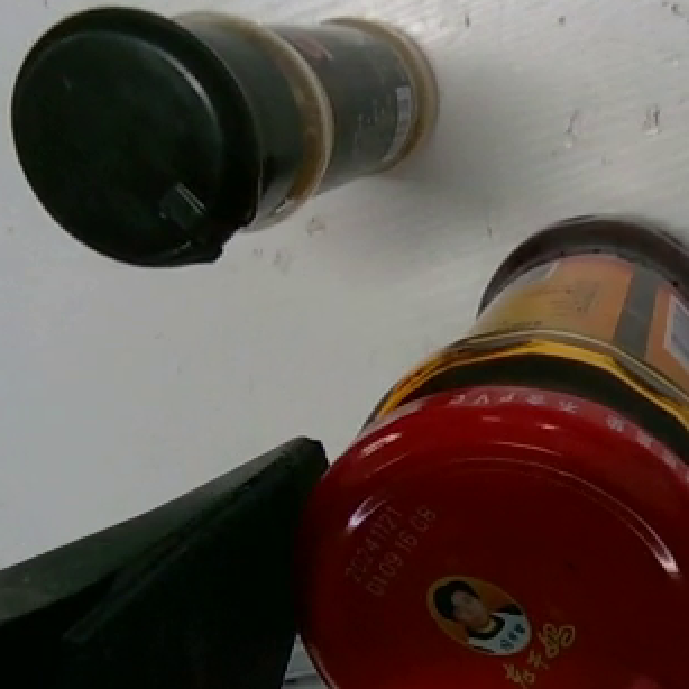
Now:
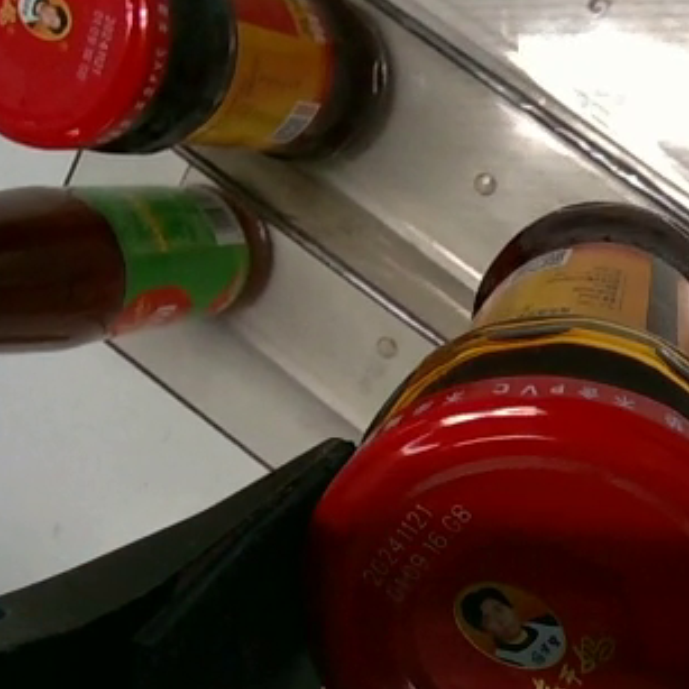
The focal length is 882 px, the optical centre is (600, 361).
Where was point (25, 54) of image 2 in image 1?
out of view
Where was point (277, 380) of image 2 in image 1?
out of view
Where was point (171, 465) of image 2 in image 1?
out of view
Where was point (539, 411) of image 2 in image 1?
moved
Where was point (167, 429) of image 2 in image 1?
out of view
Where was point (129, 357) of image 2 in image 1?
out of view
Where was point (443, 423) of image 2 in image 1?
moved
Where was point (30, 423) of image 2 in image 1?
out of view
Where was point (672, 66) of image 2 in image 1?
out of view
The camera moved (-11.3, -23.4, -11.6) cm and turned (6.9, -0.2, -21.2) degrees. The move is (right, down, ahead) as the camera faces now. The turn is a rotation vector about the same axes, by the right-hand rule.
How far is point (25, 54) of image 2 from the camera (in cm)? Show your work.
Same point in image 1: out of view, so can't triangulate
Depth by eye ≈ 21.6 cm
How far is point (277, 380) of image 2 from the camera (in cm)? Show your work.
Same point in image 1: out of view, so can't triangulate
Depth by eye ≈ 37.4 cm
